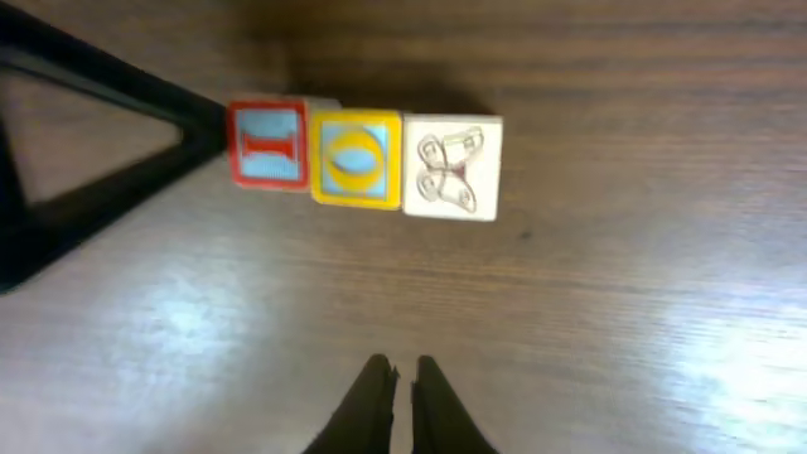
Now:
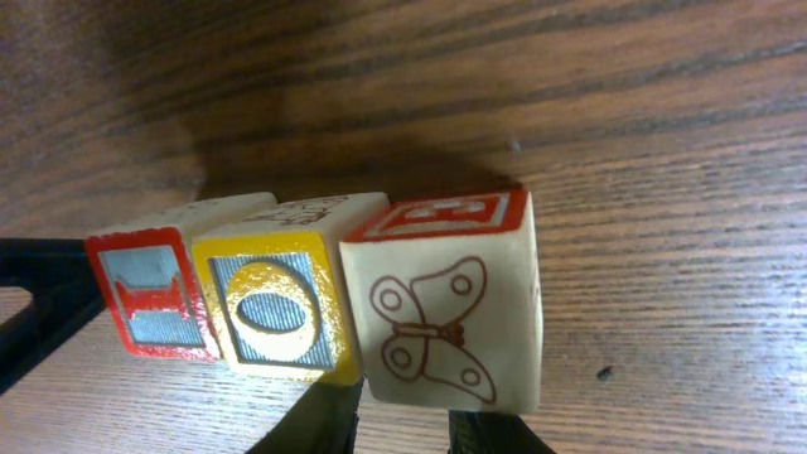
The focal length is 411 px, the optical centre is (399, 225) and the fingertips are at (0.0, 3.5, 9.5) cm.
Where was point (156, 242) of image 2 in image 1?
[285, 106]
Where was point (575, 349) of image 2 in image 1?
[510, 219]
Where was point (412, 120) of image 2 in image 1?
[440, 68]
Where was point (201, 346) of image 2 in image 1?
[295, 182]
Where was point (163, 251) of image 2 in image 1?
[287, 113]
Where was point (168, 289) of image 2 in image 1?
[284, 139]
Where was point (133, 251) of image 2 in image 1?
[264, 111]
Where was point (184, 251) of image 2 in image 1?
[304, 115]
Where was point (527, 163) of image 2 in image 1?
[501, 103]
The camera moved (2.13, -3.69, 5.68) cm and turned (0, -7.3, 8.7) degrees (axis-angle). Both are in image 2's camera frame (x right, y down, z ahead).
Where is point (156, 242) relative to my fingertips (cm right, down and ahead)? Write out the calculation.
Match in image 1: (285, 106)
Lens distortion: small
Corrected for the turn = (285, 106) rotated by (0, 7.3, -8.7) degrees = (324, 124)
Disparity in x = 324 − 156 = 168 px
Pixels from centre = 324 − 399 = -75 px
Depth = (focal length × move right − pixels from centre × move ahead) / disparity = (411 × 2.13 − (-75) × 5.68) / 168 = (875.43 − (-426)) / 168 = 1301.43 / 168 = 7.7 cm
Right of the camera = (x − centre x) × depth / focal length = (156 − 399) × 7.7 / 411 = -4.6 cm
Down from the camera = (y − centre y) × depth / focal length = (242 − 225) × 7.7 / 411 = 0.3 cm
From the fingertips = (right, down, depth) − fingertips = (-4.6, 0.3, 7.7) − (0.0, 3.5, 9.5) = (-4.6, -3.2, -1.8) cm
Would closing now pinch that exact spot? no
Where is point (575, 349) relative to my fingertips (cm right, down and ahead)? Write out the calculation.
Match in image 1: (510, 219)
Lens distortion: small
Corrected for the turn = (510, 219) rotated by (0, 7.3, -8.7) degrees = (566, 197)
Disparity in y = 197 − 349 = -152 px
Pixels from centre = 197 − 225 = -28 px
Depth = (focal length × move down − pixels from centre × move ahead) / disparity = (411 × (-3.69) − (-28) × 5.68) / (-152) = (-1516.59 − (-159.04)) / (-152) = -1357.55 / (-152) = 8.9 cm
Right of the camera = (x − centre x) × depth / focal length = (575 − 399) × 8.9 / 411 = 3.8 cm
Down from the camera = (y − centre y) × depth / focal length = (349 − 225) × 8.9 / 411 = 2.7 cm
From the fingertips = (right, down, depth) − fingertips = (3.8, 2.7, 8.9) − (0.0, 3.5, 9.5) = (3.8, -0.8, -0.6) cm
Would closing now pinch that exact spot? maybe
